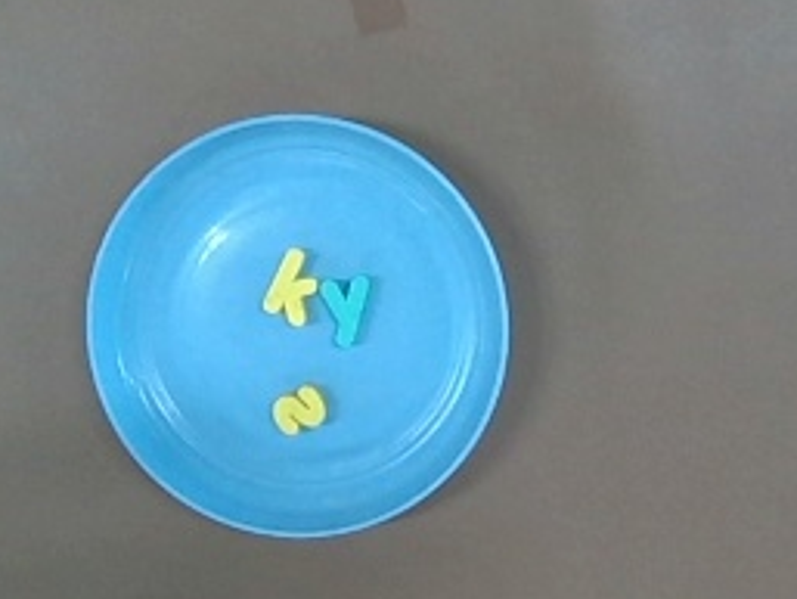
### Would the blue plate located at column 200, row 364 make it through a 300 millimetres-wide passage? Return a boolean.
True

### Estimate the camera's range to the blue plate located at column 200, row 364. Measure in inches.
22.8 inches.

